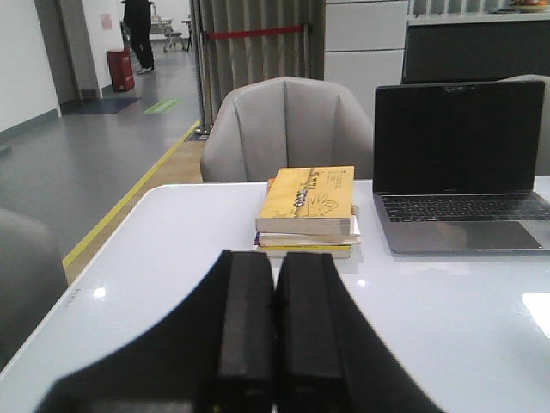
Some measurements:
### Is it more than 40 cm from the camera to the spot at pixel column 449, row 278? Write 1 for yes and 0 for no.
1

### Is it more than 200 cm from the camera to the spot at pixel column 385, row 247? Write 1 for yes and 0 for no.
0

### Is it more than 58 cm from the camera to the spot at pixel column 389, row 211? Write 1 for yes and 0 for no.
1

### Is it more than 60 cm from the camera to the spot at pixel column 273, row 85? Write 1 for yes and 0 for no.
1

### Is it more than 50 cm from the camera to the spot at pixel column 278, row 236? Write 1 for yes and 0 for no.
1

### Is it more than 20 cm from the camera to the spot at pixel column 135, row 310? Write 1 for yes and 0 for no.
1

